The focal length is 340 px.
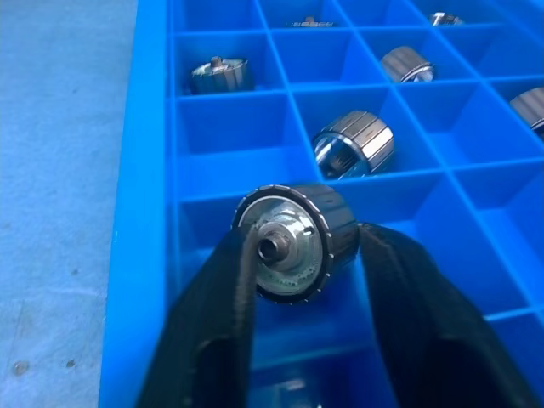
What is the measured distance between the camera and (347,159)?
5.77 inches

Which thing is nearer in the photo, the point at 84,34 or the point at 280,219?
the point at 280,219

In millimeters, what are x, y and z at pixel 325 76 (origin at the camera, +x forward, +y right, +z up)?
(209, 33, 82)

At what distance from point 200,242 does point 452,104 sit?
0.487ft

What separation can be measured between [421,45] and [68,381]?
0.25 metres

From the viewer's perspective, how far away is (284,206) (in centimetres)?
9.5

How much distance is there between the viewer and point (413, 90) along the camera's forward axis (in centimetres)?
16.5

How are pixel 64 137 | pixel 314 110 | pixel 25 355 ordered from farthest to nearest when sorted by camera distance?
pixel 64 137
pixel 314 110
pixel 25 355

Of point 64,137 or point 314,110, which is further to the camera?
point 64,137

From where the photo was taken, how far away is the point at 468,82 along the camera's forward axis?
6.60 inches

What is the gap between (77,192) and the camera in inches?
6.45

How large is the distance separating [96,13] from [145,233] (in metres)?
0.27

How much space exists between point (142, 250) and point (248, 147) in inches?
3.89

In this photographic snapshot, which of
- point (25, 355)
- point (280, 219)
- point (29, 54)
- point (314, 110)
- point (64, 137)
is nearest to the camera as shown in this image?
point (280, 219)

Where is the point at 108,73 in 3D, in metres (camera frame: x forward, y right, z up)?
(0.224, -0.112, 0.091)

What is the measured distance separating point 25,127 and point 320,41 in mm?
179

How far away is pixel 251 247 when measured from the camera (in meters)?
0.08

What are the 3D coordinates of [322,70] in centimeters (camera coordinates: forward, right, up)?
(20.6, 3.1, 8.5)

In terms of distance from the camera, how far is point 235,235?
0.280 ft

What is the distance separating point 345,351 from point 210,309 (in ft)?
0.17

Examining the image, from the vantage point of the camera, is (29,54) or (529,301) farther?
(29,54)

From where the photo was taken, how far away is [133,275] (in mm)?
83

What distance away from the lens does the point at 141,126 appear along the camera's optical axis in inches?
4.44
